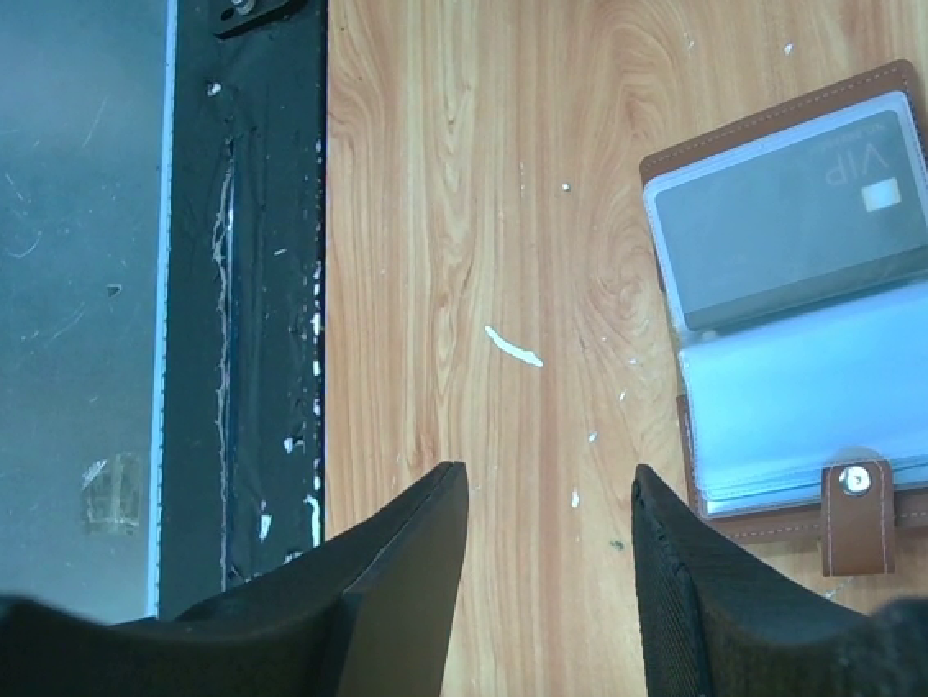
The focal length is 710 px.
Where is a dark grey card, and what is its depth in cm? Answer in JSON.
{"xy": [796, 228], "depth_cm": 24.4}
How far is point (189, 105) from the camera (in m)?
0.421
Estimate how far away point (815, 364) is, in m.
0.238
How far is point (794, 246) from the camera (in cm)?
24.4
